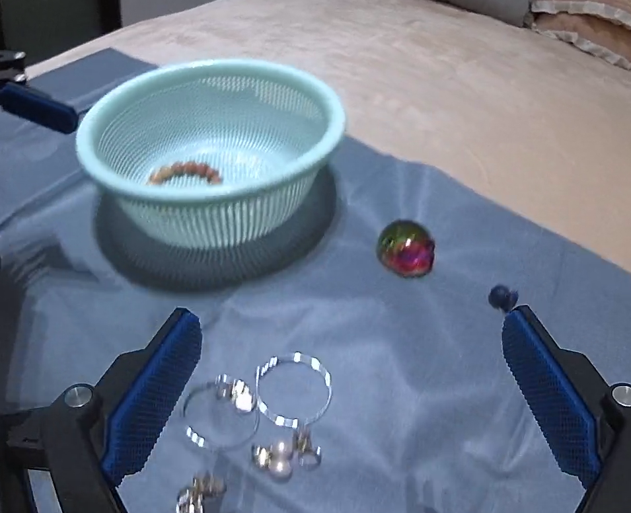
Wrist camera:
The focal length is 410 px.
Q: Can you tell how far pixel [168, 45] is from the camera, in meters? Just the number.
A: 0.619
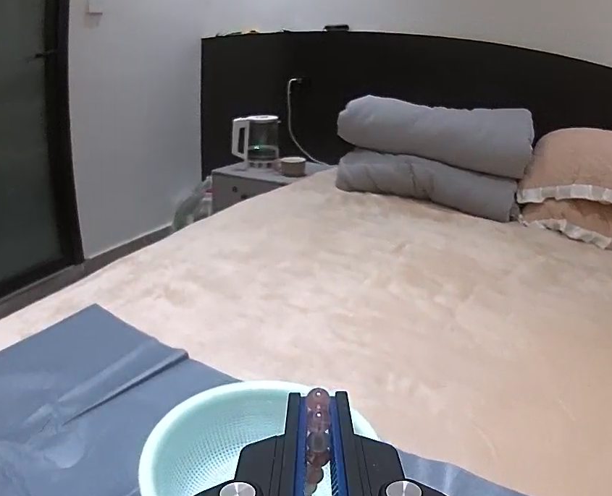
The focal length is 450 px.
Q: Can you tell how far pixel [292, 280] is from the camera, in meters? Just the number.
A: 0.828
